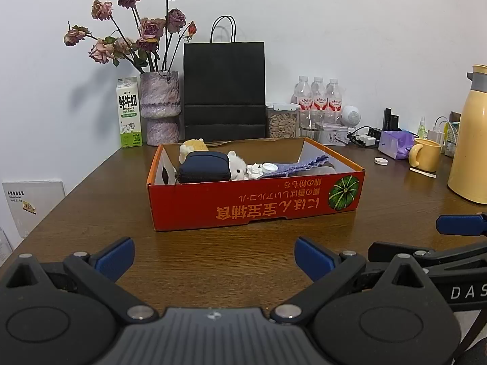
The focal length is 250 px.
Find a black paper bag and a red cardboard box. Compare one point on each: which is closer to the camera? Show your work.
Black paper bag: at (224, 92), depth ≈ 75.1 cm
Red cardboard box: at (251, 202), depth ≈ 34.2 cm
Compare the depths: 34.2 < 75.1
Closer to the camera: red cardboard box
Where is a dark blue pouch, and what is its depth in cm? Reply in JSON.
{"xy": [205, 172], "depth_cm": 32.8}
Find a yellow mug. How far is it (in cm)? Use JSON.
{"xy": [425, 155], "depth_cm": 52.8}
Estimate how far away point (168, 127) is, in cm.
79.4
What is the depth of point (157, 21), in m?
0.597
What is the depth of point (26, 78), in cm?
79.6
